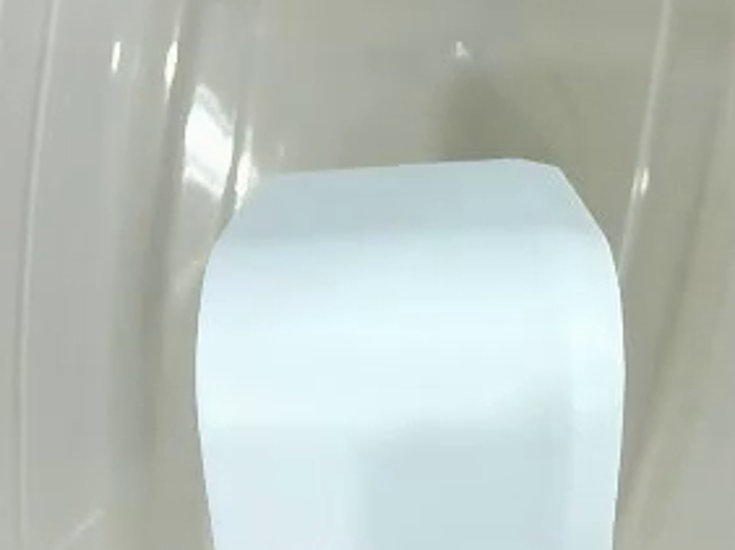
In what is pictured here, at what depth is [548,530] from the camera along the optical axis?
3.76 inches

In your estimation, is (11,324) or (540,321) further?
(11,324)

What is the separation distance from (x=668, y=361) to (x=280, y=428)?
0.702 ft

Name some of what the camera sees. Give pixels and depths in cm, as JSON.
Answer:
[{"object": "bare clock", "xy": [413, 381], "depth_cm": 9.1}]

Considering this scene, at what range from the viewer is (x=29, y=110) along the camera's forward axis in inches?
7.82

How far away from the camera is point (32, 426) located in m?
0.26

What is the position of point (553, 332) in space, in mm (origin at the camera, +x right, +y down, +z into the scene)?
(18, 6, 90)

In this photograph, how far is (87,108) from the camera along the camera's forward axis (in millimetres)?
275

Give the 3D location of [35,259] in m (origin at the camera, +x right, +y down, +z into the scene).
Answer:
(-0.079, -0.004, 0.218)

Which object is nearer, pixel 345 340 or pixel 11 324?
pixel 345 340

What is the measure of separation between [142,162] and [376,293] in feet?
0.66

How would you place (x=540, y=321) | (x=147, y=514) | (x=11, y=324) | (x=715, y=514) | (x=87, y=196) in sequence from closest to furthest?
1. (x=540, y=321)
2. (x=11, y=324)
3. (x=715, y=514)
4. (x=87, y=196)
5. (x=147, y=514)

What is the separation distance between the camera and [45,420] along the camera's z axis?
0.28m

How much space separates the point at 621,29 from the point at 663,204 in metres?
0.05

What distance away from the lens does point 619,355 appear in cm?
9.1

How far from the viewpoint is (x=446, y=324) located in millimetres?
91

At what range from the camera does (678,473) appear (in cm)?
28.3

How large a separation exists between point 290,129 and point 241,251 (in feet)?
0.60
